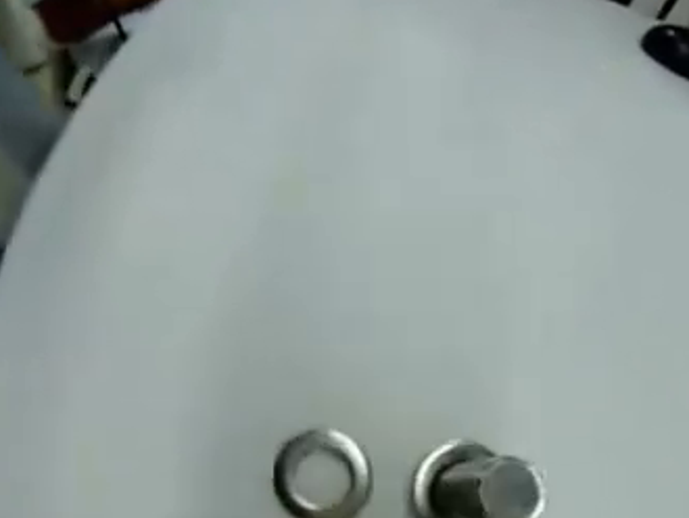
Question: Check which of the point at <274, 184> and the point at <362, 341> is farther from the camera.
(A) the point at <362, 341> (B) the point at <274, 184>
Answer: (B)

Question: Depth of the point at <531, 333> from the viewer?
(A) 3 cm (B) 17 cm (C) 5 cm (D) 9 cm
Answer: (B)

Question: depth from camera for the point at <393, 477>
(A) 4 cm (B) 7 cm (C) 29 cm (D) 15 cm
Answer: (D)

